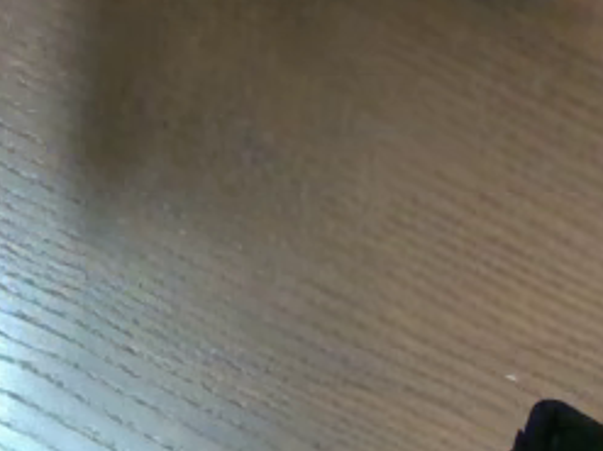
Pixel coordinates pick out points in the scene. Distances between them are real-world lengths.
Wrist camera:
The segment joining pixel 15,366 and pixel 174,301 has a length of 4 cm.
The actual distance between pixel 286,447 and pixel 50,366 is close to 6 cm.
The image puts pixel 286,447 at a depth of 21 cm.
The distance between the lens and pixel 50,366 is 20 cm.
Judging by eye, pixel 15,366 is 20 cm from the camera.
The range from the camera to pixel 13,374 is 20 cm.
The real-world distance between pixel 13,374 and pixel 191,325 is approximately 5 cm.
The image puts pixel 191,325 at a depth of 20 cm.
